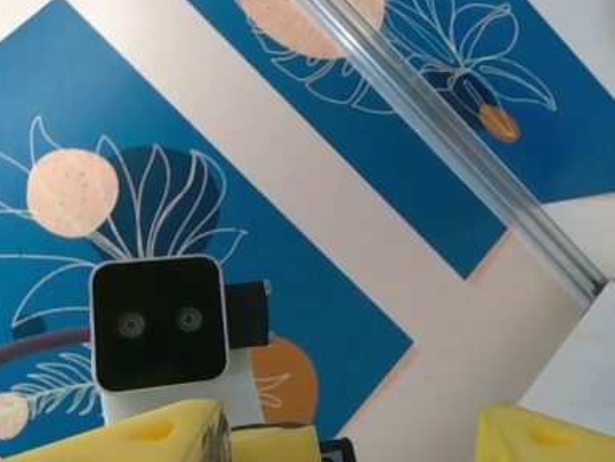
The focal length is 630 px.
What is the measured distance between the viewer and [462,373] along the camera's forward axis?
2.724 ft

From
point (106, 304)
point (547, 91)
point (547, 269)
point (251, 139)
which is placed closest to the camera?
point (106, 304)

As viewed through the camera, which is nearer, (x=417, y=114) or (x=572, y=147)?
(x=572, y=147)

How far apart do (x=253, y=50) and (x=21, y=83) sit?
0.904ft

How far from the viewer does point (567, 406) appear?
2.277 ft

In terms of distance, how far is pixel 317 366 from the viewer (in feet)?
2.59

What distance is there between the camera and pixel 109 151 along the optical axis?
0.75 m

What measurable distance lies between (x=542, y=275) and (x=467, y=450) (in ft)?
0.85

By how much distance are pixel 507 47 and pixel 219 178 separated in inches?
14.54

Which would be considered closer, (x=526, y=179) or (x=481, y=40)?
(x=481, y=40)

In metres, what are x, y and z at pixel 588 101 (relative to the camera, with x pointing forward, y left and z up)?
(0.607, -0.281, 0.129)

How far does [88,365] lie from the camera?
0.73m

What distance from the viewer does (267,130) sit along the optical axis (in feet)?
2.61

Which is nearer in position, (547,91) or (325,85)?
(547,91)

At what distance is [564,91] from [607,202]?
16.5 centimetres

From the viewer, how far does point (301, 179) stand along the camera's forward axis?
0.80 meters

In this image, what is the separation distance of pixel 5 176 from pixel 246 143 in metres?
0.28

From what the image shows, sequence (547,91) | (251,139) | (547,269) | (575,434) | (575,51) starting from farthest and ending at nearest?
(547,269)
(251,139)
(547,91)
(575,51)
(575,434)

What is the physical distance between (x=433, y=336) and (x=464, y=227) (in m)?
0.15

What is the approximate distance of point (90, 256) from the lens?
74.2cm

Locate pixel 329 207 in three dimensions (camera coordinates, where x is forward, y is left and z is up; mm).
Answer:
(807, -29, 31)

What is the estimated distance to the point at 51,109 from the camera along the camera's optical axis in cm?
74.3

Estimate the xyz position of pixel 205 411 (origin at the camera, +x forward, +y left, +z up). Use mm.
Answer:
(87, 14, -24)
